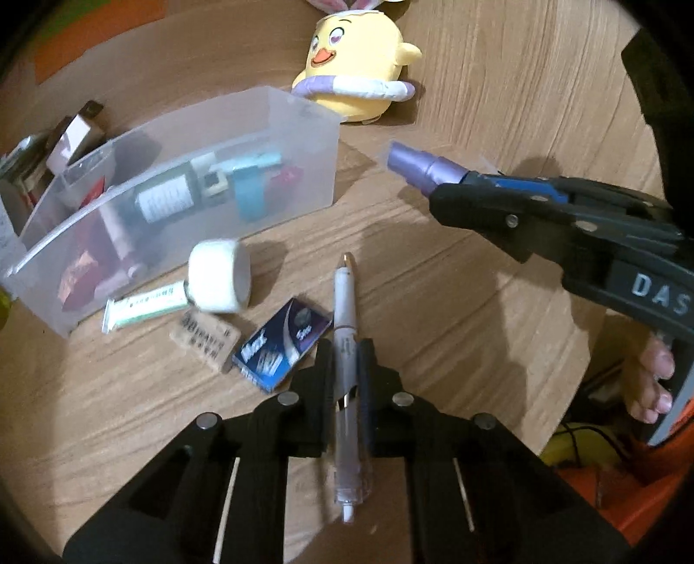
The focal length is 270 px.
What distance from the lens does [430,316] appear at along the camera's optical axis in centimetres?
14.7

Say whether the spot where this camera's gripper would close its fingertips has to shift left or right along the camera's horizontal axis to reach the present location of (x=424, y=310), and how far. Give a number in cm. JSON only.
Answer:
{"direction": "right", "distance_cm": 4.5}

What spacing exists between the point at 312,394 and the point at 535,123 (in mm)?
329

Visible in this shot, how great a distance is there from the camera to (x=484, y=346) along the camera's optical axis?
135 mm

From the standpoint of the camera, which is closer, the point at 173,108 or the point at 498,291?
the point at 498,291

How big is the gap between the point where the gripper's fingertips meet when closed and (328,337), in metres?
0.01

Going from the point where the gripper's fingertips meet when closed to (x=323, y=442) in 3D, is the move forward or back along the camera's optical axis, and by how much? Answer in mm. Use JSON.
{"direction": "back", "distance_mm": 65}

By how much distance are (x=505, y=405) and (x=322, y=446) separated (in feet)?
0.35

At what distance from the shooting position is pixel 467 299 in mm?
155

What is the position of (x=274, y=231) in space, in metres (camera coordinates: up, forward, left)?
(0.036, 0.185, 0.052)

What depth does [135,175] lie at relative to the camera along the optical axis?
20.3 cm

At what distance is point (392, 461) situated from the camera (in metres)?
0.10

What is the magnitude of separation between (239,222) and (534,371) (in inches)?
8.33

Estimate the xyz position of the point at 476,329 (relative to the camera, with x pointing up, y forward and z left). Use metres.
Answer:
(-0.028, 0.142, -0.077)

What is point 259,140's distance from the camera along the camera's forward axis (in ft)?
0.42

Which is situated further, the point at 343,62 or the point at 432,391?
the point at 343,62

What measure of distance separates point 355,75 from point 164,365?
33.2 cm

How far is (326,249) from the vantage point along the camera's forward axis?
17.6 cm

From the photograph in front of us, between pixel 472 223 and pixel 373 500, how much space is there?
12.6cm

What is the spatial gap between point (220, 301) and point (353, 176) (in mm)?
172

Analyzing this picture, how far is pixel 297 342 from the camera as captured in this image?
0.415ft

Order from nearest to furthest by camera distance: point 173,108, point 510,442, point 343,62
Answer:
point 510,442
point 343,62
point 173,108

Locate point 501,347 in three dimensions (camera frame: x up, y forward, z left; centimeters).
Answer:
(-3.9, 13.4, -9.1)

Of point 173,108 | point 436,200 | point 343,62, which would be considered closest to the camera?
point 436,200

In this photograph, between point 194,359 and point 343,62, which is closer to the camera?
point 194,359

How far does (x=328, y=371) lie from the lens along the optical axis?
0.10 meters

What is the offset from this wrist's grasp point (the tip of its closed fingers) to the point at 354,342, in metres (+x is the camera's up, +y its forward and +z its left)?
(0.007, -0.010, -0.004)
